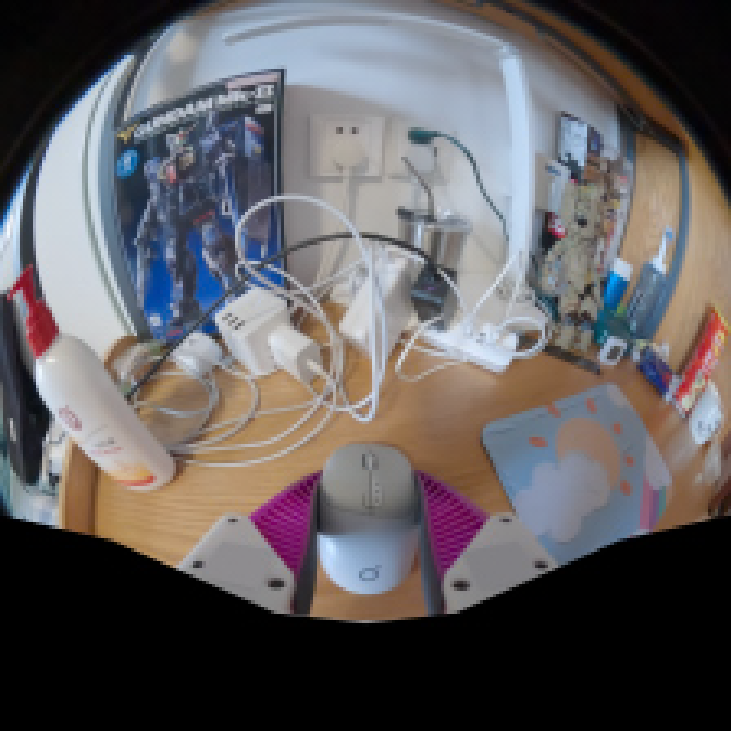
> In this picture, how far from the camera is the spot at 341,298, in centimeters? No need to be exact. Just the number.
40
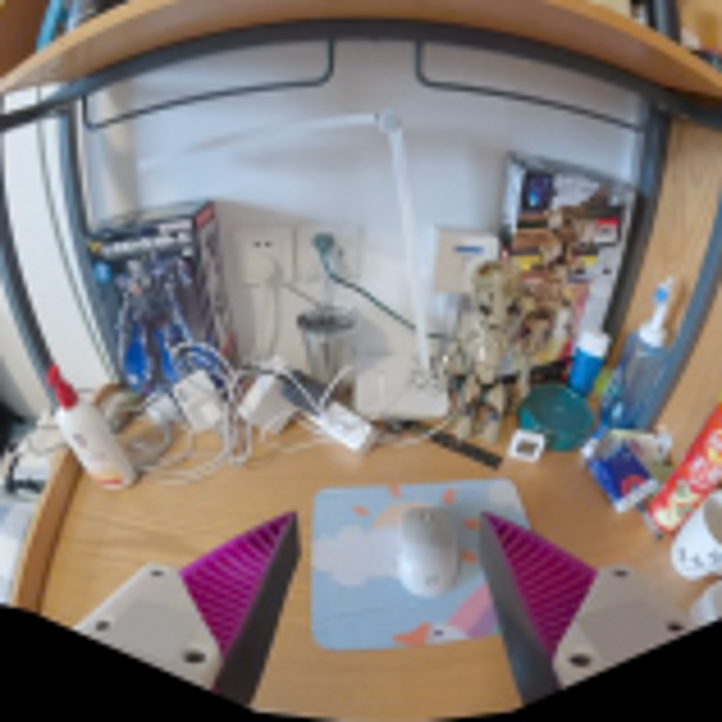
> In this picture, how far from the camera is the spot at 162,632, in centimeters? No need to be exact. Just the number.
7
